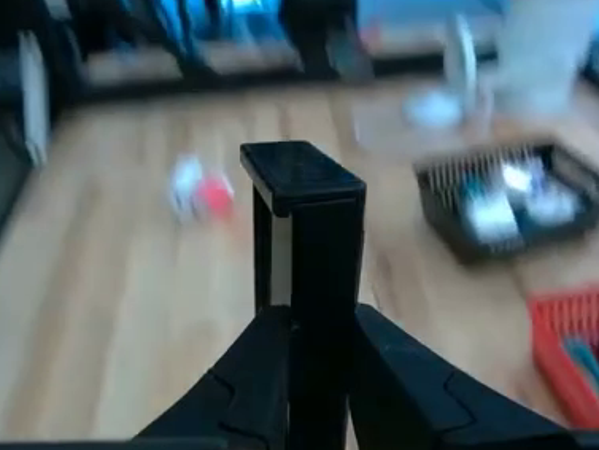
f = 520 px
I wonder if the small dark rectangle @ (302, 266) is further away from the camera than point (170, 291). No.
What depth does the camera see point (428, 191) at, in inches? Approximately 19.0 inches.
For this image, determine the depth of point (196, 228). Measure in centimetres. Approximately 52.4 centimetres.
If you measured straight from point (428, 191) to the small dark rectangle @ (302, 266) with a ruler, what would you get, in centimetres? Approximately 40.8 centimetres.
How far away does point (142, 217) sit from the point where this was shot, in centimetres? Approximately 54.2 centimetres.
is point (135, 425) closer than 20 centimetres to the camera No.
